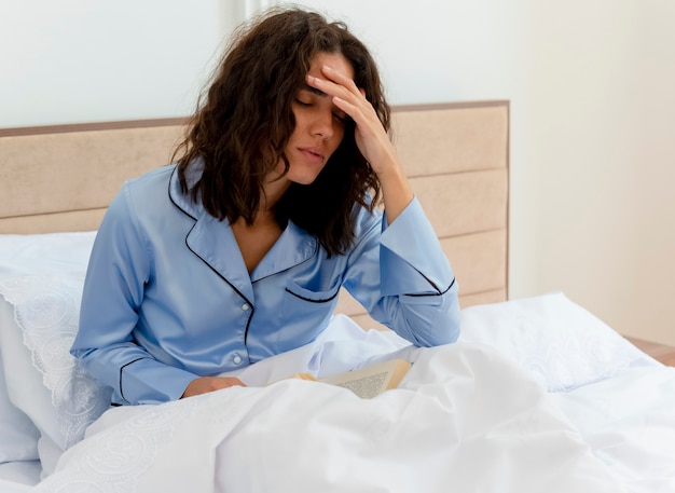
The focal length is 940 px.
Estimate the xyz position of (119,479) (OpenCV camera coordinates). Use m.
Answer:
(-0.32, 0.34, 1.35)

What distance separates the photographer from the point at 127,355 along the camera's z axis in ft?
5.62

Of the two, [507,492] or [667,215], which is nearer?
[507,492]

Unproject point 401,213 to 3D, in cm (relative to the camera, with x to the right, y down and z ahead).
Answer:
(12, -6, 176)

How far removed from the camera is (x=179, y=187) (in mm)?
1782

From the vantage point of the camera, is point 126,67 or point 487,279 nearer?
point 126,67

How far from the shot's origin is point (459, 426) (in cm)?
140

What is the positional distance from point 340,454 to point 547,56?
2.38m

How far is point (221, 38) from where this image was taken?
261cm

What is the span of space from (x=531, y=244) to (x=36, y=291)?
2.05 metres

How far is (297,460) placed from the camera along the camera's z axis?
128cm

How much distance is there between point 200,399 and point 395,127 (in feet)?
4.70

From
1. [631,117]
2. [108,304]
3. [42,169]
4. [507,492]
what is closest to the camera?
[507,492]

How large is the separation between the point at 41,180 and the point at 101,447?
1.01 metres

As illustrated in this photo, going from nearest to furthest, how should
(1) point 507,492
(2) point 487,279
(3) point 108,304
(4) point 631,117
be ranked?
(1) point 507,492 < (3) point 108,304 < (2) point 487,279 < (4) point 631,117

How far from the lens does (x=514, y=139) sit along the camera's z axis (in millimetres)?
3322

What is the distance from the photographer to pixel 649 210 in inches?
144

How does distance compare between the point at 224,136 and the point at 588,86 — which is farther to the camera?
the point at 588,86

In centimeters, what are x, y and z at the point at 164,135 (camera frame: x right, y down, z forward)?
(-44, -28, 241)

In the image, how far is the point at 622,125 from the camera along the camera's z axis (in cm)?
356

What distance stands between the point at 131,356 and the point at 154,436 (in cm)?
34

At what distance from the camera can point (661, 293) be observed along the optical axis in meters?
3.70

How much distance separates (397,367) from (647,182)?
2.36 m
